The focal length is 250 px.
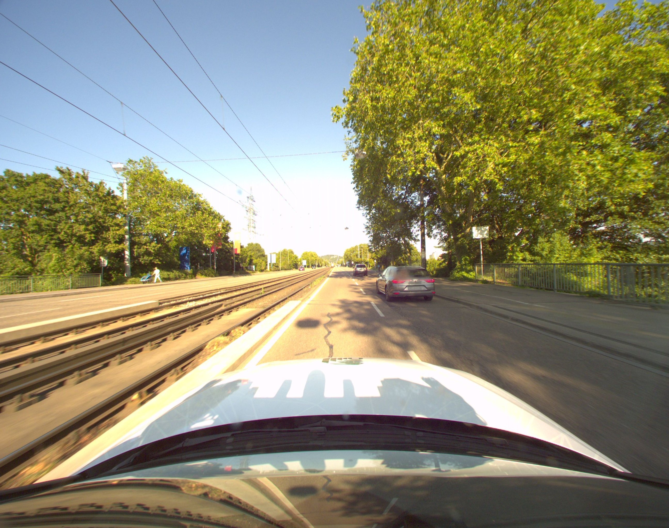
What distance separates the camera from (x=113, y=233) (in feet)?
81.3

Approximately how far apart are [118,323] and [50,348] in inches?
92.4

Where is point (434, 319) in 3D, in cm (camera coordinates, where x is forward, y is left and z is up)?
(689, -263, -155)

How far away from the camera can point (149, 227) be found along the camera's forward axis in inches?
1123

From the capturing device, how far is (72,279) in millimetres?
20575

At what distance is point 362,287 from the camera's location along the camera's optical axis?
17548 mm

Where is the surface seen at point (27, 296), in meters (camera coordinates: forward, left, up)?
(16.63, 20.72, -2.21)

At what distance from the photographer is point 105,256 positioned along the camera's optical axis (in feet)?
84.1

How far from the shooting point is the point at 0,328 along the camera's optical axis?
7.13 m

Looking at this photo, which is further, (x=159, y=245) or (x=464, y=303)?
(x=159, y=245)

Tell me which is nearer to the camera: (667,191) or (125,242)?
(667,191)

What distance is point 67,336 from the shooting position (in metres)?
6.60

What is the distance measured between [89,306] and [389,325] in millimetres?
13647

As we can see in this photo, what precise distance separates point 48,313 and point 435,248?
5439 centimetres

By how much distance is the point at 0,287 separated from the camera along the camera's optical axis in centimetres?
1898

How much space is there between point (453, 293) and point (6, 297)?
27128 millimetres

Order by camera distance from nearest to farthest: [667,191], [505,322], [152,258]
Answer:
[505,322]
[667,191]
[152,258]

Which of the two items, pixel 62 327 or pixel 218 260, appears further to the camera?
pixel 218 260

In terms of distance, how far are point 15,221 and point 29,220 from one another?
0.93 meters

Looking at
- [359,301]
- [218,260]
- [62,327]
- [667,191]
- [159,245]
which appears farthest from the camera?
[218,260]

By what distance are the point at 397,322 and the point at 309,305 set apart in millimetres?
3893

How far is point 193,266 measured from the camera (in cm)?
4905

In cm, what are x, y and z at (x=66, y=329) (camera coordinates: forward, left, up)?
(718, 781, -189)
